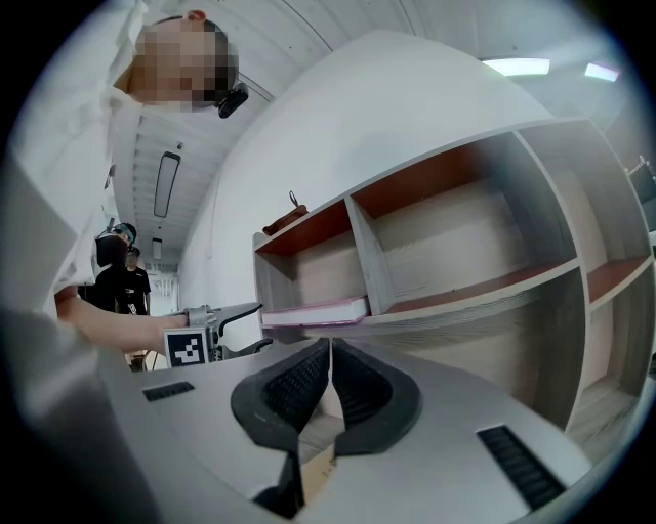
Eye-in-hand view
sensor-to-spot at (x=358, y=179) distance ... 40.4 centimeters
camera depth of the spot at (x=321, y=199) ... 47.7 centimeters
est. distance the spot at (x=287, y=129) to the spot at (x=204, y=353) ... 101.9 centimeters
